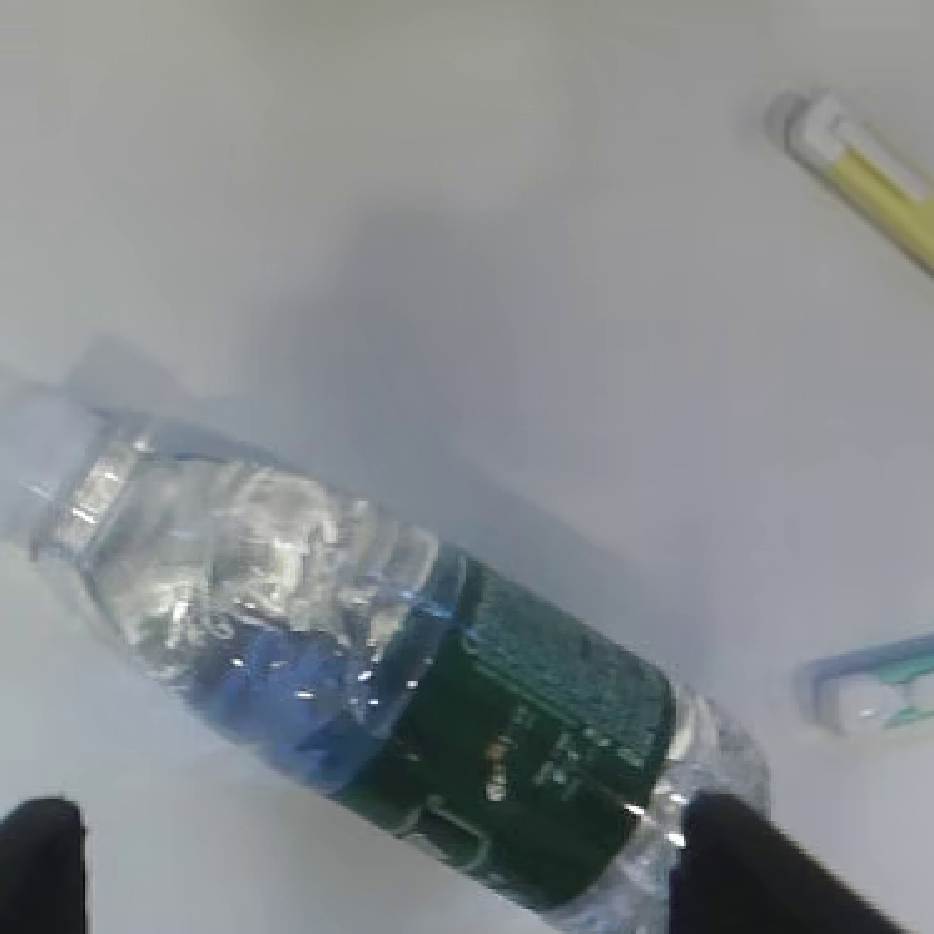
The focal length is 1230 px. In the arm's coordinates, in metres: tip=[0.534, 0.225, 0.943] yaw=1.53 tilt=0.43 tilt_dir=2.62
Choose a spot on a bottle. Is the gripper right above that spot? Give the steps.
Bottle: at (339, 639)
Spot straight below the gripper: (239, 727)
Error right in the picture ≈ 0.018 m
Error up in the picture ≈ 0.018 m
Picture right, in the arm's axes = (cos(yaw), sin(yaw)) = (cos(1.53), sin(1.53)) = (0.041, 0.999)
Picture up, in the arm's axes = (-sin(yaw), cos(yaw)) = (-0.999, 0.041)
Move = error right × picture right + error up × picture up = 0.018 × (0.041, 0.999) + 0.018 × (-0.999, 0.041) = (-0.017, 0.019) m
Goal = tip + move = (0.534, 0.225) + (-0.017, 0.019) = (0.517, 0.244) m
Length of the move = √((-0.017)² + 0.019²) = 0.025 m
Lined up (within 0.02 m)? 0.025 ≥ 0.02, so no
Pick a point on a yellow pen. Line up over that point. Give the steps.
Yellow pen: at (912, 211)
Spot straight below the gripper: (239, 727)
Error right in the picture ≈ 0.173 m
Error up in the picture ≈ 0.123 m
Picture right, in the arm's axes = (cos(yaw), sin(yaw)) = (cos(1.53), sin(1.53)) = (0.041, 0.999)
Picture up, in the arm's axes = (-sin(yaw), cos(yaw)) = (-0.999, 0.041)
Move = error right × picture right + error up × picture up = 0.173 × (0.041, 0.999) + 0.123 × (-0.999, 0.041) = (-0.116, 0.178) m
Goal = tip + move = (0.534, 0.225) + (-0.116, 0.178) = (0.418, 0.403) m
Length of the move = √((-0.116)² + 0.178²) = 0.212 m
Lined up already (within 0.02 m)? 0.212 ≥ 0.02, so no
